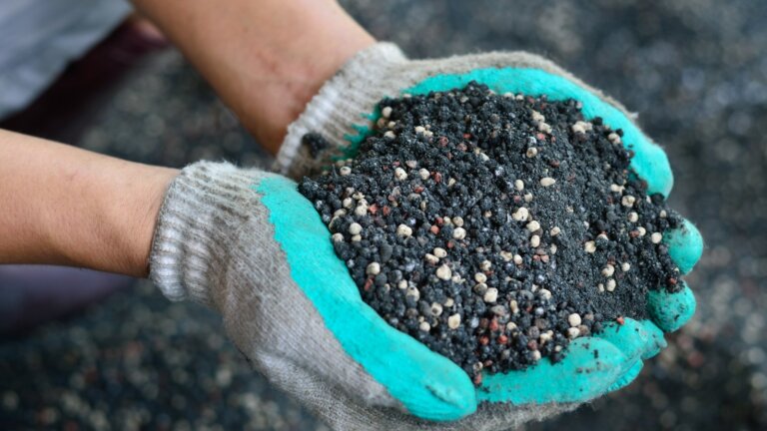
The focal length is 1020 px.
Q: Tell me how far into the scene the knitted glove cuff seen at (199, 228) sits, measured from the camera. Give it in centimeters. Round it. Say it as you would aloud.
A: Fifty centimetres
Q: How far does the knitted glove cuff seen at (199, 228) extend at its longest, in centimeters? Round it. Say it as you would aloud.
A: Seven centimetres
